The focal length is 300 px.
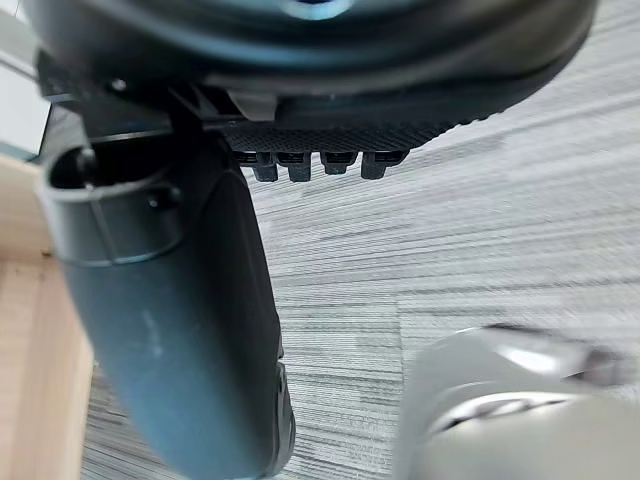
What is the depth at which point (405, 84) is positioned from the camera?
0.167ft

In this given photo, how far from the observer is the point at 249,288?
67 millimetres

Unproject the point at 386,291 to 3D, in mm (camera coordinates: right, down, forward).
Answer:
(122, 95, 605)

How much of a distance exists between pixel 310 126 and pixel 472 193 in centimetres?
57.9

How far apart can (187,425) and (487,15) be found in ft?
0.292

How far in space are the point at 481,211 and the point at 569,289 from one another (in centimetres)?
18.2

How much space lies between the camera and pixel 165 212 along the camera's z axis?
0.048 meters

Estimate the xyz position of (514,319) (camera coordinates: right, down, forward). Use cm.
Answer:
(31.0, 12.4, 49.6)

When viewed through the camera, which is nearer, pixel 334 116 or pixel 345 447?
pixel 334 116

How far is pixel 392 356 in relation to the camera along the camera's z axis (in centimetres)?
57.4

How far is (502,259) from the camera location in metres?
0.523

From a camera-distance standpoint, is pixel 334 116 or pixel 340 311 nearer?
pixel 334 116

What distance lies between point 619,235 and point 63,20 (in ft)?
2.117

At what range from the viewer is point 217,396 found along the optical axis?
62mm

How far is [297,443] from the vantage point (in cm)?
63.0

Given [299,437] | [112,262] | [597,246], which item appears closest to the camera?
[112,262]

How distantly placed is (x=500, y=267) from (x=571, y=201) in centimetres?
15.3

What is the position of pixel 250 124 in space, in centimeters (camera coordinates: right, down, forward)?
(-1.6, -2.5, 6.3)

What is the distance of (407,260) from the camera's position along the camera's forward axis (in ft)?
1.961

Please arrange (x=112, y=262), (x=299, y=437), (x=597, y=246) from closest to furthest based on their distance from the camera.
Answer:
(x=112, y=262) < (x=597, y=246) < (x=299, y=437)

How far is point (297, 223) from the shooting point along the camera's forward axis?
74.6 centimetres

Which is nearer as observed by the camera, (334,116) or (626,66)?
(334,116)
